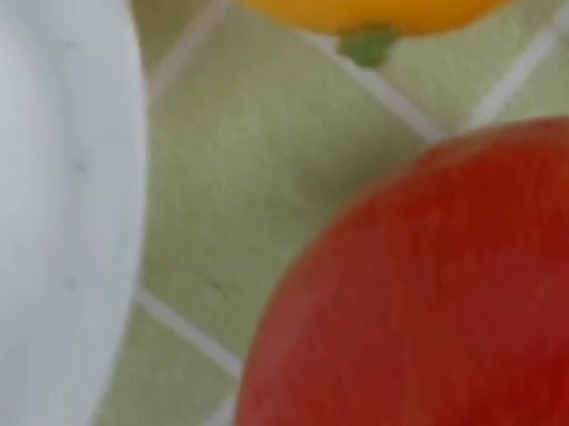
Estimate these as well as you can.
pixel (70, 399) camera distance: 6.8 in
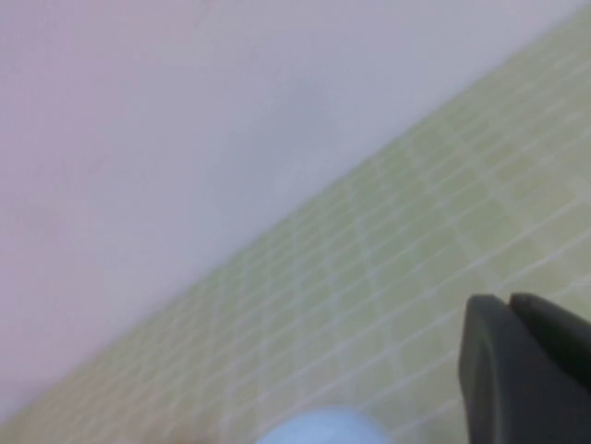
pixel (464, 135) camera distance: 25.2 in
